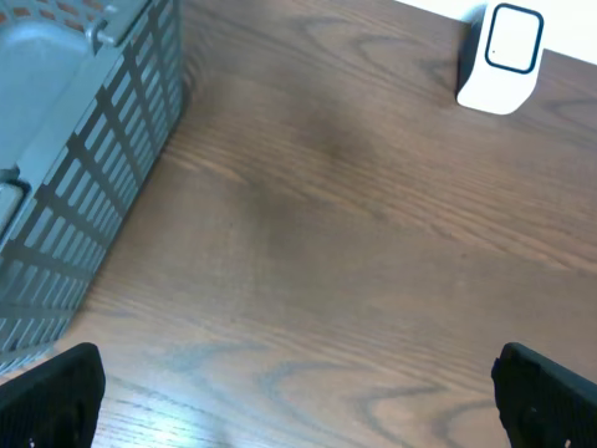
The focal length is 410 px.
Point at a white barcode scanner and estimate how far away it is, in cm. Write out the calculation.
Location: (504, 44)
Endpoints: (462, 49), (538, 66)
Span in pixels = sqrt((538 - 462)**2 + (66 - 49)**2) = 78 px
Actual span ~ 10.4 cm
Distance = focal length * actual span / span in pixels = 410 * 10.4 / 78 = 54.7 cm
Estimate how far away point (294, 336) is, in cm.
46.9
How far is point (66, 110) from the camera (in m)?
0.25
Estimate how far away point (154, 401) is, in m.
0.43
